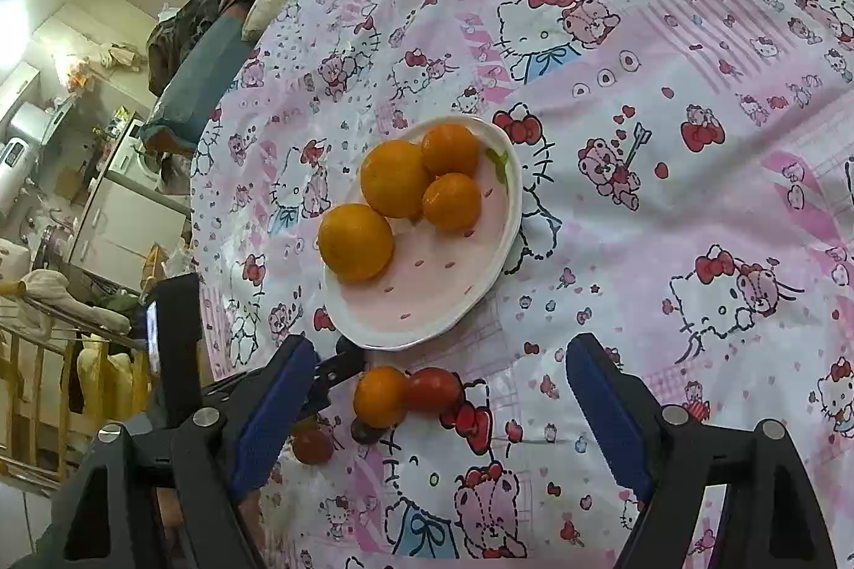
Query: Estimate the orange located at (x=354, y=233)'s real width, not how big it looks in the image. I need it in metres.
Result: about 0.062 metres
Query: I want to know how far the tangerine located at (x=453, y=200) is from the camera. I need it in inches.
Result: about 10.3 inches
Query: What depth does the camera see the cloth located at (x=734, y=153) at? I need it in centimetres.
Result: about 16.7 centimetres
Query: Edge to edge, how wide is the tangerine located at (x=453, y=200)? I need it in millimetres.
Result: about 42 millimetres
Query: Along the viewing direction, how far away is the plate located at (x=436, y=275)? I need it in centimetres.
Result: about 28.3 centimetres
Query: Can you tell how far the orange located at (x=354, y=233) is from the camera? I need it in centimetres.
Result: about 28.6 centimetres
